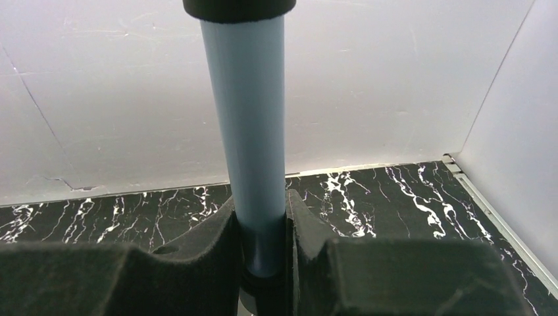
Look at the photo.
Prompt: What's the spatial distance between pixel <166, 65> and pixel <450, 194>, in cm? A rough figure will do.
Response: Estimated: 55 cm.

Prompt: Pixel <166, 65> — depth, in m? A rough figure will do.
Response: That's 0.43 m.

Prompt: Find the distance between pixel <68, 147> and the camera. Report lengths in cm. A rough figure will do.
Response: Estimated at 50 cm.

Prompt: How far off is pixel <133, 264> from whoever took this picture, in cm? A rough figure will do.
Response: Roughly 4 cm from the viewpoint.

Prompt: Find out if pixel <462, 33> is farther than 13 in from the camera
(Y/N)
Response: Y

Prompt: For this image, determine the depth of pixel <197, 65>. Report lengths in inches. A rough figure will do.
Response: I'd say 17 in.

